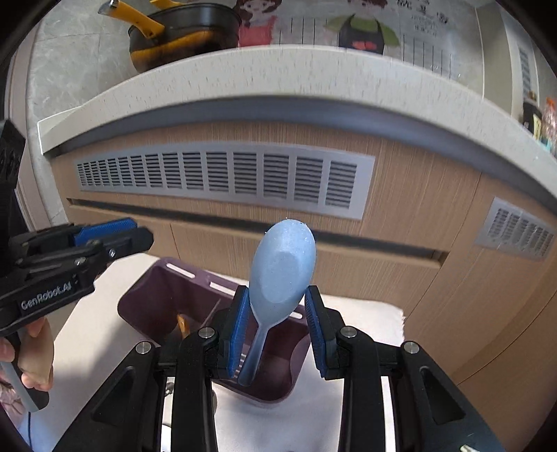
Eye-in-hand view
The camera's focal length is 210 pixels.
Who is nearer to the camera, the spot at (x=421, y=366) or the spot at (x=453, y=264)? The spot at (x=421, y=366).
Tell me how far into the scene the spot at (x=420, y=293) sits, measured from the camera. About 28.6 cm.
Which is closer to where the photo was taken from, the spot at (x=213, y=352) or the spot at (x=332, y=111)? The spot at (x=213, y=352).
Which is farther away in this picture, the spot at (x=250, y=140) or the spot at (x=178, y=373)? The spot at (x=250, y=140).
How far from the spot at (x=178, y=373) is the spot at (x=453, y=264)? About 35.6 cm.
